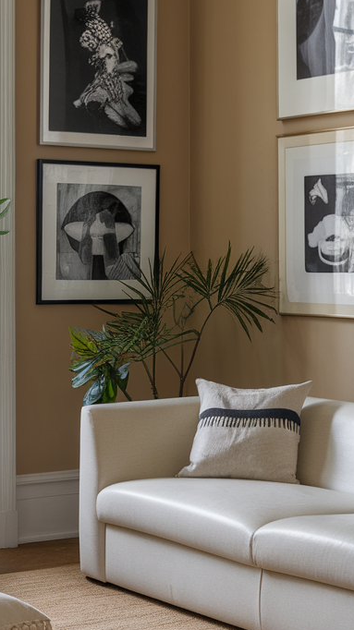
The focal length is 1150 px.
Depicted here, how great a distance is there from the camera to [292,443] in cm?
442

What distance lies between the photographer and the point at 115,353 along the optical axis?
5159 millimetres

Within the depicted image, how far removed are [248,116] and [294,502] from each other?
220 cm

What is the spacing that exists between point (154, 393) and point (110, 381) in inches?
12.9

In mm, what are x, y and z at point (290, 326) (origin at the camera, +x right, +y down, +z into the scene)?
(518, 52, 5218)

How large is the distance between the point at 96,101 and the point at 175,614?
8.34ft

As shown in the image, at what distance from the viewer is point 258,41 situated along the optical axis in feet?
17.7

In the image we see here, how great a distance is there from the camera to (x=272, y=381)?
5346 mm

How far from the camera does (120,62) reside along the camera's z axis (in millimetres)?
5593

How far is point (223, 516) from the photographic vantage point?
153 inches

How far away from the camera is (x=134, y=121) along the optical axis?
5652 mm

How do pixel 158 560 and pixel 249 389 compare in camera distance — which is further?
pixel 249 389

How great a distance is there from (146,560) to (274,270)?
1585mm

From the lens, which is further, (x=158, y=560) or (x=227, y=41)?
(x=227, y=41)

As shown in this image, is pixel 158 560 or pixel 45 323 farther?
pixel 45 323

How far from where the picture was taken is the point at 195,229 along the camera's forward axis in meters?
5.88

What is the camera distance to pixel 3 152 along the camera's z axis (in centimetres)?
527

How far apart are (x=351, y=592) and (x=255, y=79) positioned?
277 centimetres

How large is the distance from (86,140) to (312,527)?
8.43 feet

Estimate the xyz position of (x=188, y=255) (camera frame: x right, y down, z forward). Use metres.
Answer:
(0.06, -0.31, 5.89)

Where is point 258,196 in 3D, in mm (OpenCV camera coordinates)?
(387, -565, 5428)
